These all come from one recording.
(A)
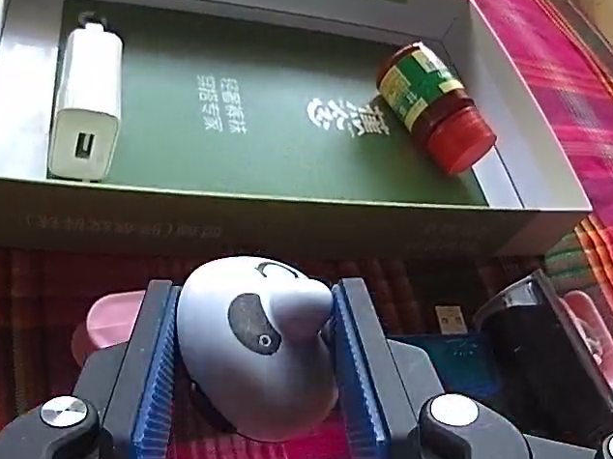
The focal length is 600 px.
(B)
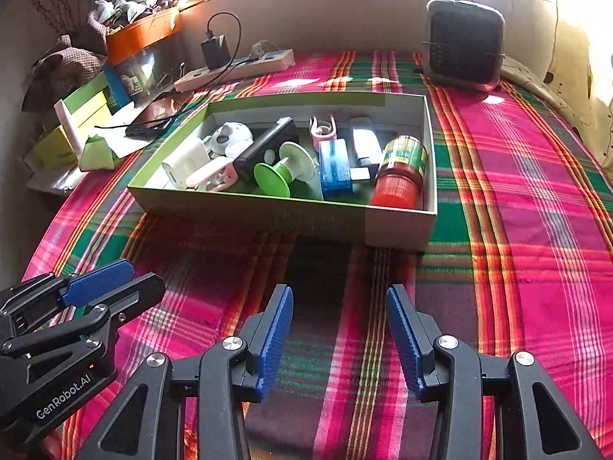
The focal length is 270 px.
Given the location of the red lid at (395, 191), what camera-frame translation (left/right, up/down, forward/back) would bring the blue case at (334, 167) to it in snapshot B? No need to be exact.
Right 3 cm, down 2 cm and back 4 cm
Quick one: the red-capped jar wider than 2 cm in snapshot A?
Yes
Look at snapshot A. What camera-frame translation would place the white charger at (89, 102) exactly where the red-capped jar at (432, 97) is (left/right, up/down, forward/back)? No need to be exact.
Right 13 cm, up 1 cm and forward 7 cm
